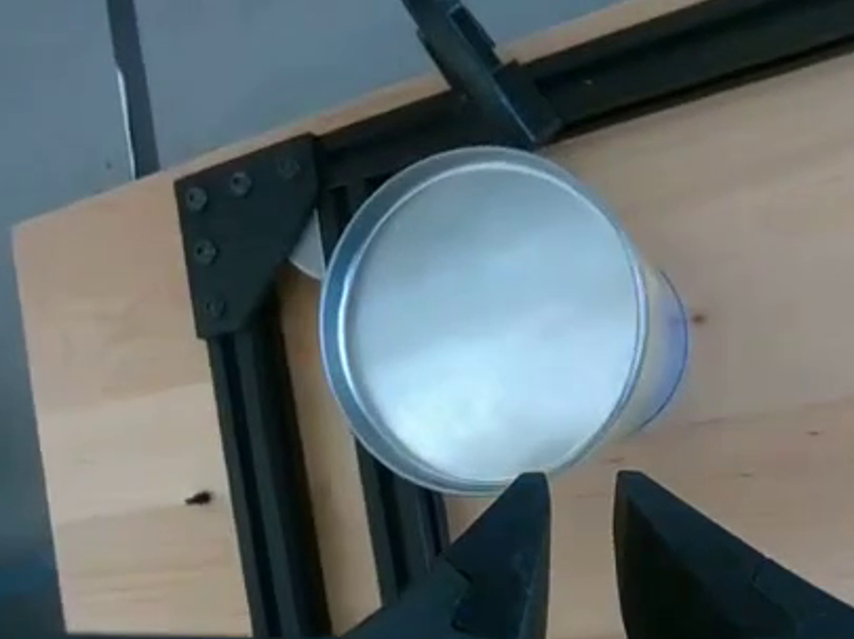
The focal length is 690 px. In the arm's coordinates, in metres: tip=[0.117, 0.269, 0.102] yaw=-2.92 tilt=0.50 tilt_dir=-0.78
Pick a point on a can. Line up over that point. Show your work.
Can: pixel (502, 325)
Going straight down, the gripper lands at: (645, 465)
Error right in the image ≈ -0.017 m
Error up in the image ≈ 0.032 m
Image right, in the arm's axes = (cos(yaw), sin(yaw)) = (cos(-2.92), sin(-2.92)) = (-0.976, -0.220)
Image up, in the arm's axes = (-sin(yaw), cos(yaw)) = (0.220, -0.976)
Move = error right · image right + error up · image up = -0.017 · (-0.976, -0.220) + 0.032 · (0.220, -0.976) = (0.024, -0.027) m
Target = tip + move = (0.117, 0.269) + (0.024, -0.027) = (0.141, 0.242) m
Distance to move = √(0.024² + (-0.027)²) = 0.036 m
Already lined up (within 0.02 m)? 0.036 ≥ 0.02, so no
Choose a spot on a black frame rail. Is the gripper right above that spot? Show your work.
Black frame rail: pixel (732, 39)
Going straight down, the gripper lands at: (645, 465)
Error right in the image ≈ 0.029 m
Error up in the image ≈ 0.125 m
Image right, in the arm's axes = (cos(yaw), sin(yaw)) = (cos(-2.92), sin(-2.92)) = (-0.976, -0.220)
Image up, in the arm's axes = (-sin(yaw), cos(yaw)) = (0.220, -0.976)
Move = error right · image right + error up · image up = 0.029 · (-0.976, -0.220) + 0.125 · (0.220, -0.976) = (-0.001, -0.128) m
Target = tip + move = (0.117, 0.269) + (-0.001, -0.128) = (0.116, 0.141) m
Distance to move = √((-0.001)² + (-0.128)²) = 0.128 m
Lined up (within 0.02 m)? 0.128 ≥ 0.02, so no
